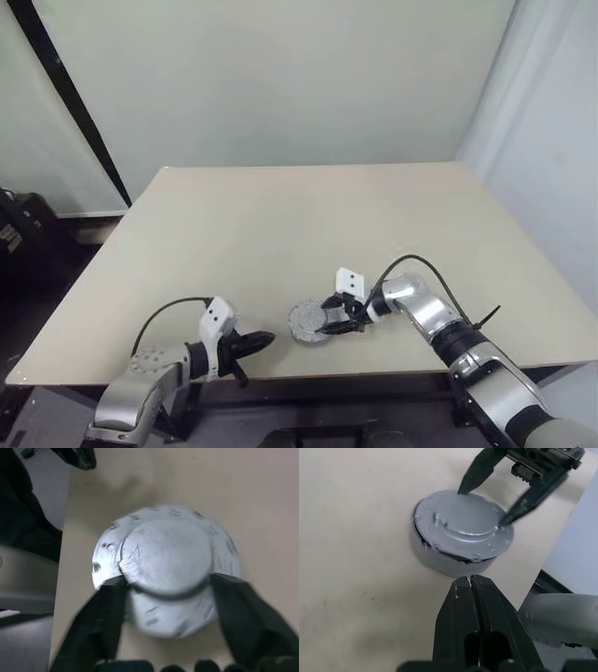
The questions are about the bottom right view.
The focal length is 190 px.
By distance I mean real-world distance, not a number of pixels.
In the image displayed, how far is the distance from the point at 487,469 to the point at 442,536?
3.71 inches

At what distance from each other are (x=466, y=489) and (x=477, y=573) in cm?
8.7

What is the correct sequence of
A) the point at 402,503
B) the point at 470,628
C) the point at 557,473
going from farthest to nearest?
1. the point at 402,503
2. the point at 557,473
3. the point at 470,628

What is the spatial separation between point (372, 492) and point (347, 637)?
0.487 ft

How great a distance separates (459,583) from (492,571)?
10.5 centimetres

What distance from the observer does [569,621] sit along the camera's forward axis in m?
0.305

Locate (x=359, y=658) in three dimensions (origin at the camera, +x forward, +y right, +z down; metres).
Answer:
(0.116, -0.057, 0.063)

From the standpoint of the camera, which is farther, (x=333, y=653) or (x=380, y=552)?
(x=380, y=552)

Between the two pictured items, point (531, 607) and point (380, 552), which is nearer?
point (380, 552)

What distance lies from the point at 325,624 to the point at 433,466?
23.1 cm

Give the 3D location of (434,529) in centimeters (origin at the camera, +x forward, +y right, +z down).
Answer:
(15.7, -1.1, -2.7)

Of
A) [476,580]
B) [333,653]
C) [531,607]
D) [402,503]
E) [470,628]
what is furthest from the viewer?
[531,607]

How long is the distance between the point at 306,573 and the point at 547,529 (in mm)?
267

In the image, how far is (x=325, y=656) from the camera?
0.368 ft

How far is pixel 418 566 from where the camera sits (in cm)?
16.3

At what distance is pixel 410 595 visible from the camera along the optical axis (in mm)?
148

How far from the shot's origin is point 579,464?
16.1 cm

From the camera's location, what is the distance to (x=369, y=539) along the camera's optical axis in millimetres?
166

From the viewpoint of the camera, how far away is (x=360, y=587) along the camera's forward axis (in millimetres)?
140

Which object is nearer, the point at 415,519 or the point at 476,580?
the point at 476,580

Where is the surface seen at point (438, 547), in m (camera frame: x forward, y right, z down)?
(0.149, -0.008, -0.010)

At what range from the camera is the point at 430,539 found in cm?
15.1

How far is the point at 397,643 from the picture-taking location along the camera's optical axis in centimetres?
12.6
